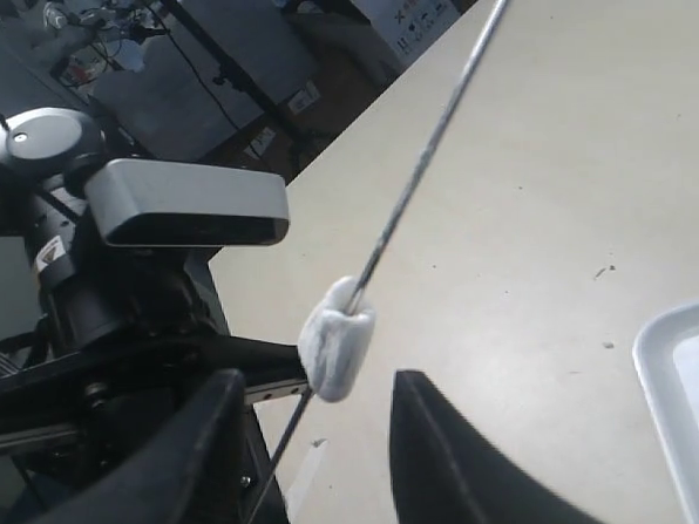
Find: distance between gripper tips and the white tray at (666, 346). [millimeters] about 303 mm
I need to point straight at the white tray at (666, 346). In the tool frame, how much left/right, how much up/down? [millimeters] 206 mm to the right, 98 mm down
